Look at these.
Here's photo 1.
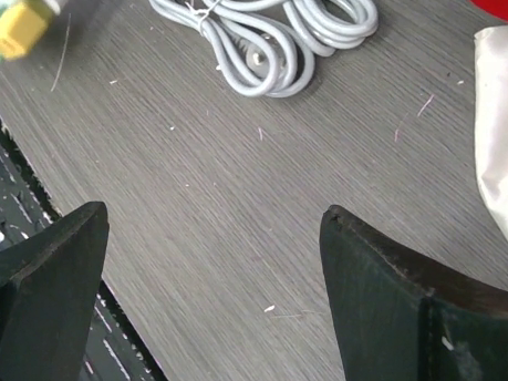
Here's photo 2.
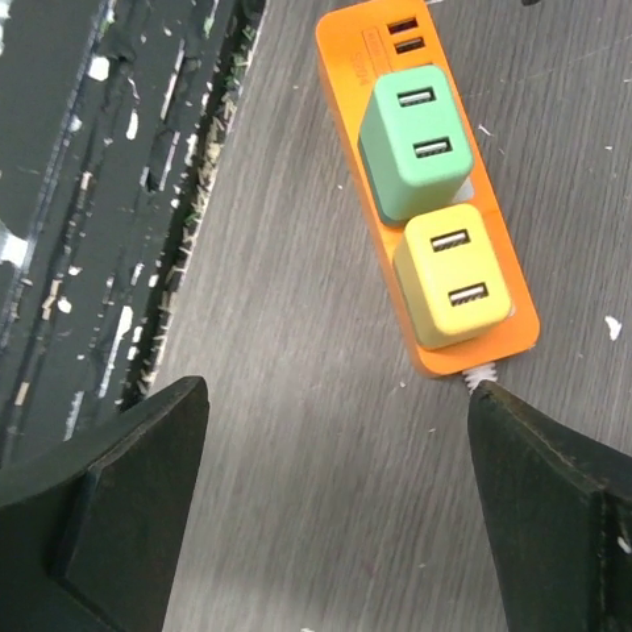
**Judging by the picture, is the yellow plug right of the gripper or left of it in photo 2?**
right

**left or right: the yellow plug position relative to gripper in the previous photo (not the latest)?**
left

